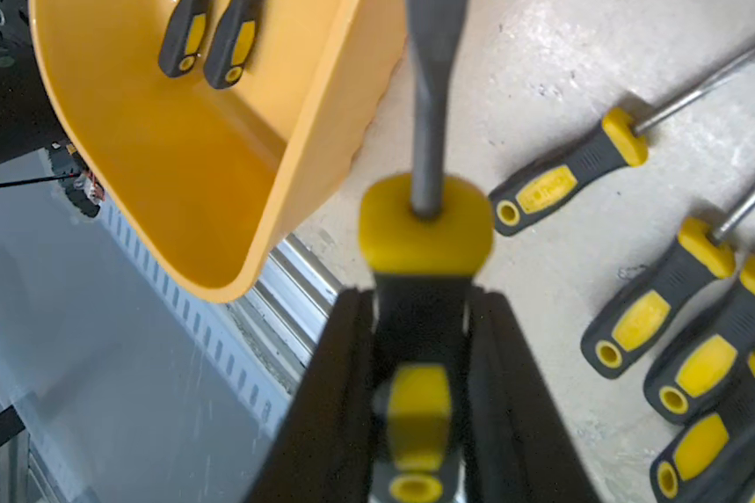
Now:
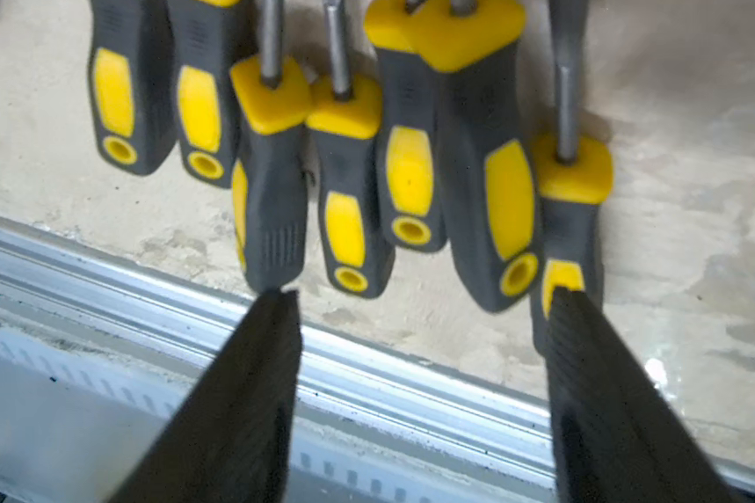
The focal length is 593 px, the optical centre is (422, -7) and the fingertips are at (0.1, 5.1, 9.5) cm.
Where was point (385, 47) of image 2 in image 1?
out of view
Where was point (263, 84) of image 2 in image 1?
out of view
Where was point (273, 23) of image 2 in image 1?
out of view
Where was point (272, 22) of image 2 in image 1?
out of view
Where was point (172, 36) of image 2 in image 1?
[721, 313]
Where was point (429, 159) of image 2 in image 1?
out of view
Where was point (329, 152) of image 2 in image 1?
out of view
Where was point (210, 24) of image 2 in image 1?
out of view
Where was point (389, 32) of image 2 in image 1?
out of view
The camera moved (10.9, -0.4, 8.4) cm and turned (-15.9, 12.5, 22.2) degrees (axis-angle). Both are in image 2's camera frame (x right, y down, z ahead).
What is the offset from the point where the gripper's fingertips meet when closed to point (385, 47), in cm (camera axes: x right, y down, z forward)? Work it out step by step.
Match in image 1: out of view, so can't triangulate
Depth ≈ 10.0 cm
Right of the camera = (x − centre x) × depth / focal length = (385 − 422) × 10.0 / 593 = -0.6 cm
Down from the camera = (y − centre y) × depth / focal length = (47 − (-7)) × 10.0 / 593 = 0.9 cm
From the fingertips = (right, down, depth) − fingertips = (-0.6, 0.9, 10.0) − (0.1, 5.1, 9.5) = (-0.7, -4.2, 0.5) cm
Between the fingers? no
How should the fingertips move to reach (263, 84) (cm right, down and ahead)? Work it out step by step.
Match in image 1: out of view, so can't triangulate
Depth ≈ 11.1 cm
Right of the camera = (x − centre x) × depth / focal length = (263 − 422) × 11.1 / 593 = -3.0 cm
Down from the camera = (y − centre y) × depth / focal length = (84 − (-7)) × 11.1 / 593 = 1.7 cm
From the fingertips = (right, down, depth) − fingertips = (-3.0, 1.7, 11.1) − (0.1, 5.1, 9.5) = (-3.1, -3.4, 1.6) cm
Between the fingers? no
